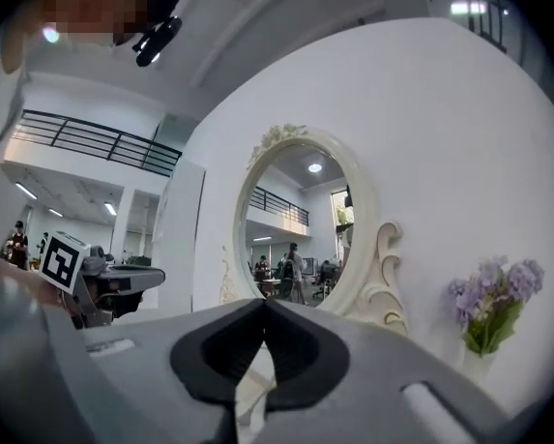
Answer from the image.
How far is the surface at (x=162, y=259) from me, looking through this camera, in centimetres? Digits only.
81
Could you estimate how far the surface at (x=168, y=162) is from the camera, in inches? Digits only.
114
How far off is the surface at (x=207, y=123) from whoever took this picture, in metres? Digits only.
1.83
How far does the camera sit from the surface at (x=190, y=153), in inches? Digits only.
83
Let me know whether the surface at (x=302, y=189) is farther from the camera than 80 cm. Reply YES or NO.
NO.
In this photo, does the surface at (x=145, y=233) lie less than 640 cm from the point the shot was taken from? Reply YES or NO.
YES.
